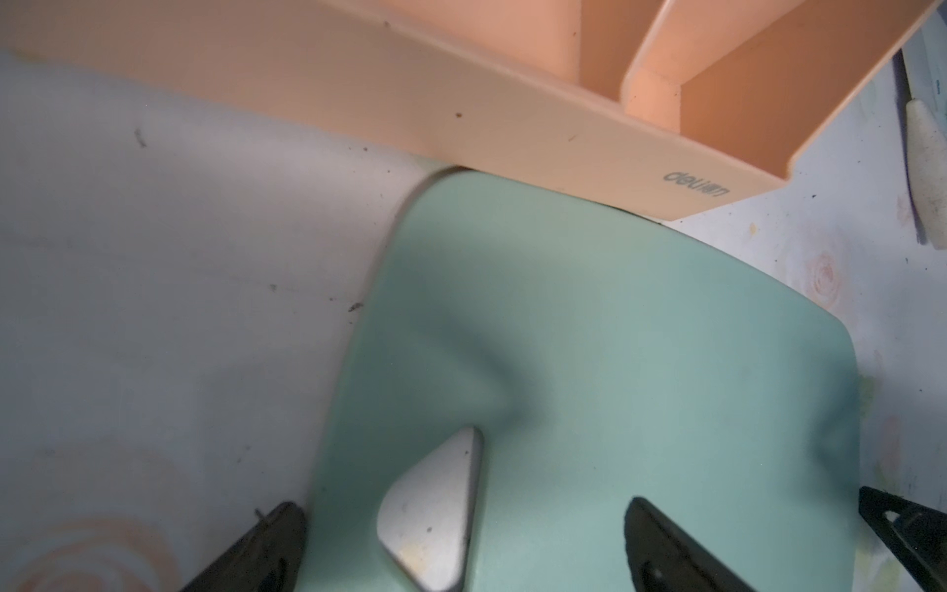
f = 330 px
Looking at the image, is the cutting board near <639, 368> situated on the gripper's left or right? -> right
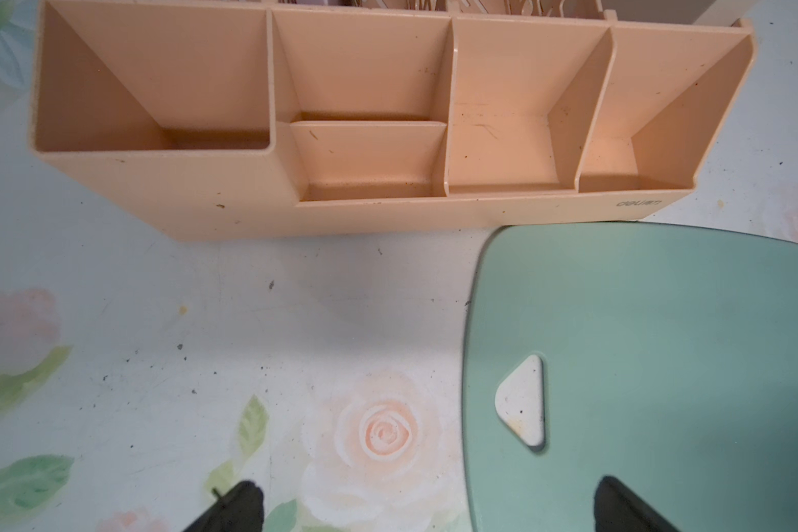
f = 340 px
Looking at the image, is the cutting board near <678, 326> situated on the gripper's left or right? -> right
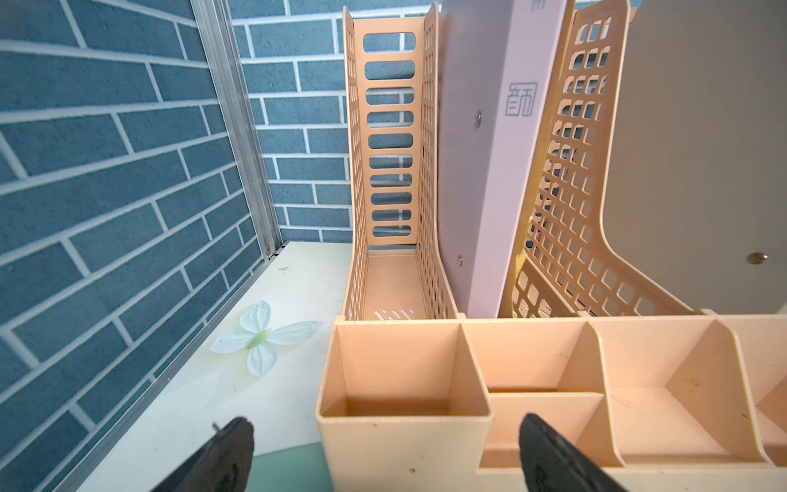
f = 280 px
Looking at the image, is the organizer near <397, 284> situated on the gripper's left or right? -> right
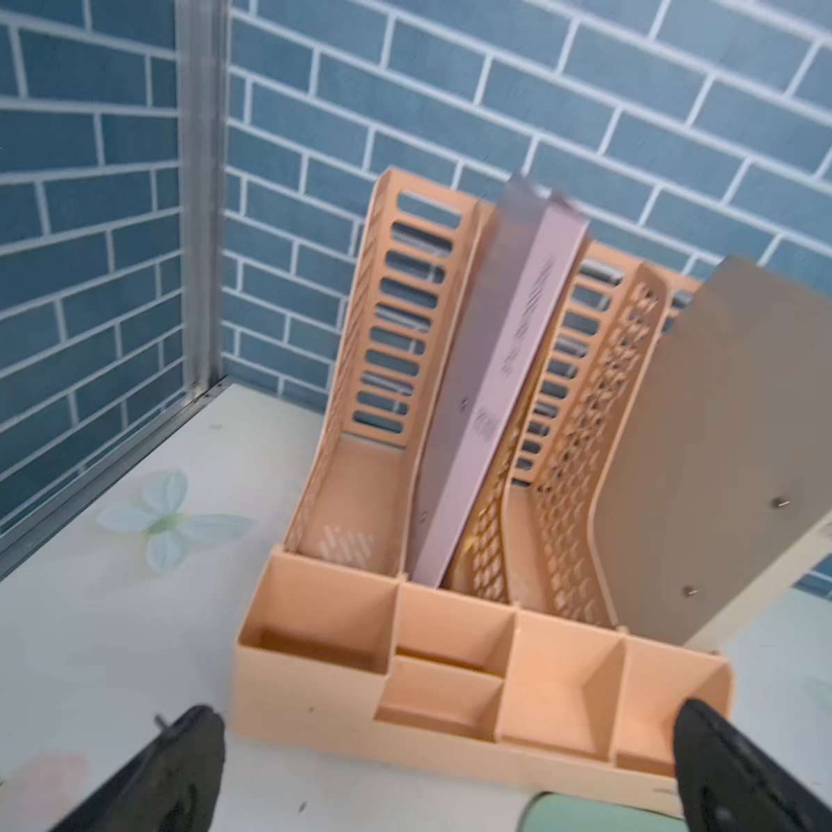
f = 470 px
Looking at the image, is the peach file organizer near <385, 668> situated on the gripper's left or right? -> left
